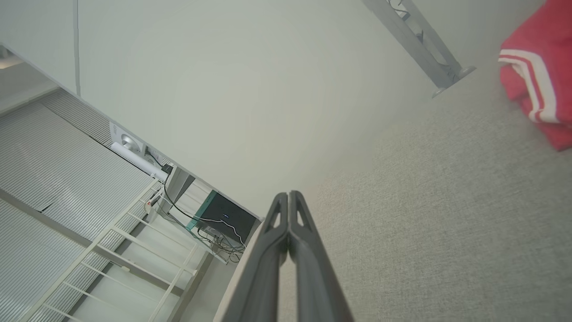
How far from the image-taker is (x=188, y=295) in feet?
6.26

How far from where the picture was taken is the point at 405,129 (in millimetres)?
364

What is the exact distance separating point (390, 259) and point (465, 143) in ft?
0.49

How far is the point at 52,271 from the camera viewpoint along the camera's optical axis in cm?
174.4

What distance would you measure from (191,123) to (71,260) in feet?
6.53

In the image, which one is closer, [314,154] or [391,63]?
[391,63]

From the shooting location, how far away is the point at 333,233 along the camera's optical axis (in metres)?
0.34

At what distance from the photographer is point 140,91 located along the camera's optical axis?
0.85m

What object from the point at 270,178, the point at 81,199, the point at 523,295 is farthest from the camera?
the point at 81,199

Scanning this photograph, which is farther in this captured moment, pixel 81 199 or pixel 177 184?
pixel 81 199

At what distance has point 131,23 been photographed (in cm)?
68.3

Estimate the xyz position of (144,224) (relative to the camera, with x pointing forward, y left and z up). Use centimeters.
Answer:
(207.0, 134.5, -43.2)

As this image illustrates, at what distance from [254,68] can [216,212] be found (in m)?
1.27

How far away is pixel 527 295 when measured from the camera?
4.97 inches

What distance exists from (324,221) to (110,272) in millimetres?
2435

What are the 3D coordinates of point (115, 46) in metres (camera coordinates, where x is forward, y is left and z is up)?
(0.755, 0.601, 0.469)

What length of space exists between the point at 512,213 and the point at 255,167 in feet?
2.87

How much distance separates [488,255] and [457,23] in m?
0.59

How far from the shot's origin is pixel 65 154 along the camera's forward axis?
2.16 meters

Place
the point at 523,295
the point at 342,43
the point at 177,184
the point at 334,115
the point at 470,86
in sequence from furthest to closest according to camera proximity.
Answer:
the point at 177,184, the point at 334,115, the point at 342,43, the point at 470,86, the point at 523,295

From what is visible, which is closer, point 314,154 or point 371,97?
point 371,97

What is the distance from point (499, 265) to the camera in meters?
0.15

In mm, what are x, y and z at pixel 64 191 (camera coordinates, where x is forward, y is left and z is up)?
(2027, 2108, -119)
